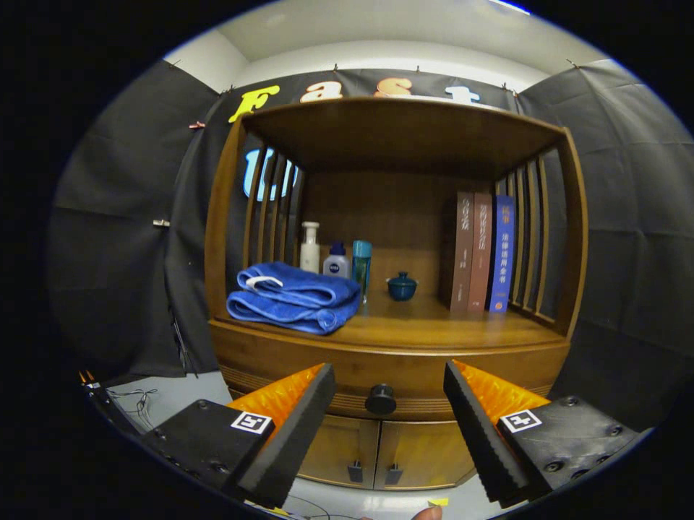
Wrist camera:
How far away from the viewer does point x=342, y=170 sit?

Close to 0.60 m.

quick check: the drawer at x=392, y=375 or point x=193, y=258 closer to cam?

It's the drawer at x=392, y=375.

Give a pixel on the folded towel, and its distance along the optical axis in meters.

x=292, y=296, 0.32 m

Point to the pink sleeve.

This image doesn't seem to have a pink sleeve in it.

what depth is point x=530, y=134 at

0.24 m or so.

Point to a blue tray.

There isn't a blue tray in this view.

